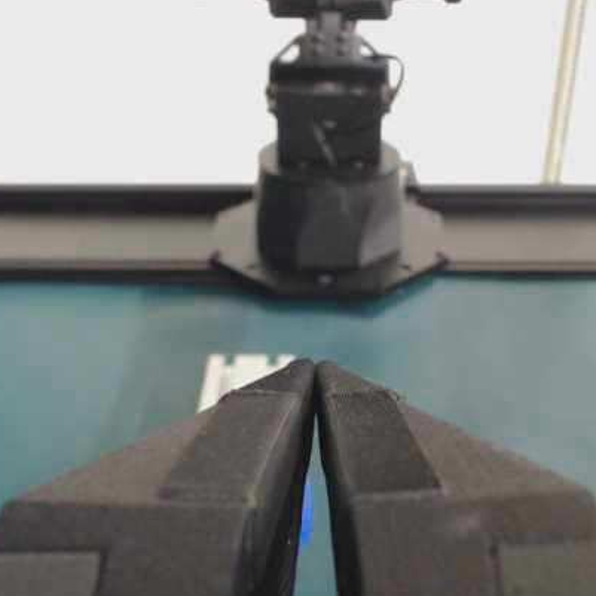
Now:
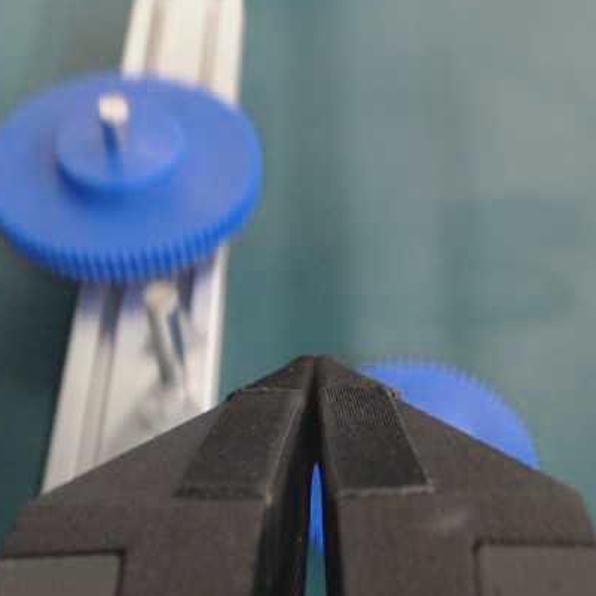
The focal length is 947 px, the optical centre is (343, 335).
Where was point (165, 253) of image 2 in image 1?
hidden
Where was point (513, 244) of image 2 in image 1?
hidden
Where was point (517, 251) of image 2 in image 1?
hidden
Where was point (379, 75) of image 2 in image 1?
hidden
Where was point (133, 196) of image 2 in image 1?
hidden
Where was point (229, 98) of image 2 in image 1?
hidden
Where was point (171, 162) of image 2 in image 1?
hidden
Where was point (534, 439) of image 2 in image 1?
out of view
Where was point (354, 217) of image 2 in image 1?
hidden
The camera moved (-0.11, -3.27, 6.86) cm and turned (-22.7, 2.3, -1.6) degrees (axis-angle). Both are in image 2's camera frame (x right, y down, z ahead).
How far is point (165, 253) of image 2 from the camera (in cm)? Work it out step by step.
Match in image 1: hidden, so can't triangulate
Depth ~ 40.3 cm
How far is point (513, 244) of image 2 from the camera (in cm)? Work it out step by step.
Match in image 1: hidden, so can't triangulate
Depth ~ 48.9 cm
